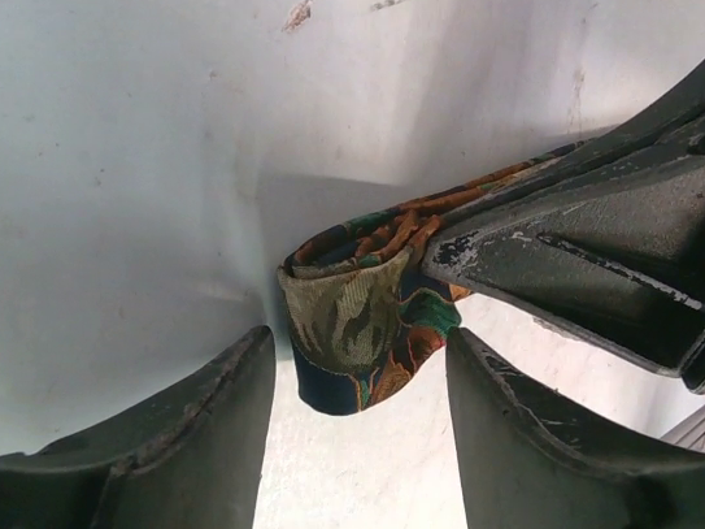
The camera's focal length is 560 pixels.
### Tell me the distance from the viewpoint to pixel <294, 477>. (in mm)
179 millimeters.

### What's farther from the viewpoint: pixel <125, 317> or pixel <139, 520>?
Pixel <125, 317>.

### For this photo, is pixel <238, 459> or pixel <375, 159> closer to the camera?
Pixel <238, 459>.

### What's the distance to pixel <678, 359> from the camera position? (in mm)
154 millimeters.

